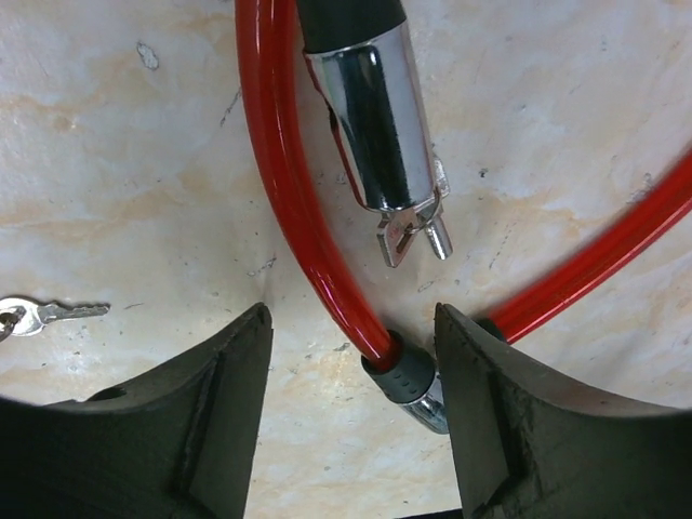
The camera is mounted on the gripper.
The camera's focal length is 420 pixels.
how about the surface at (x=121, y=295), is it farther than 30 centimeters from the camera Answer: no
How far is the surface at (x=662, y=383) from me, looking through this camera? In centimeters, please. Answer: roughly 25.4 centimeters
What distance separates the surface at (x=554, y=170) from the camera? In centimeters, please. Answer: roughly 14.2 centimeters
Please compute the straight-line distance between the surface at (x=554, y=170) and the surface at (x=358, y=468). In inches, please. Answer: roughly 7.6 inches
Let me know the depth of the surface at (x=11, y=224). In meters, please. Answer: roughly 0.116 meters
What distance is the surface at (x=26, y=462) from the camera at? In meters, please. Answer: roughly 0.044 meters
